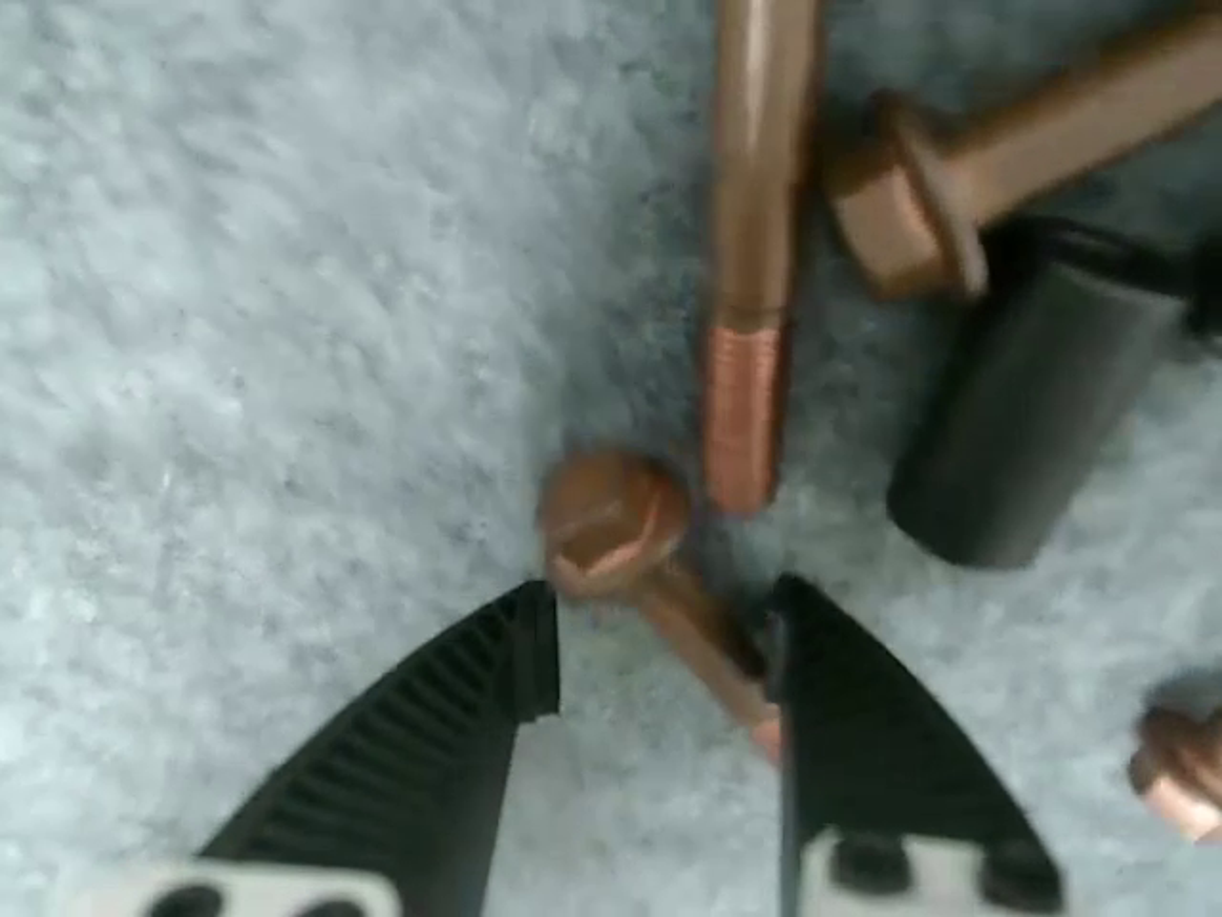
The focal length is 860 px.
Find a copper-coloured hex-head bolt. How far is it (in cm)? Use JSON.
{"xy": [913, 199], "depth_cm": 7.5}
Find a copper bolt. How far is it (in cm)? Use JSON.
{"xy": [1177, 763], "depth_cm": 12.1}
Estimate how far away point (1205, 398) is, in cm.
10.0
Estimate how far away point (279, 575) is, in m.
0.130
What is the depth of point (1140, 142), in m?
0.076
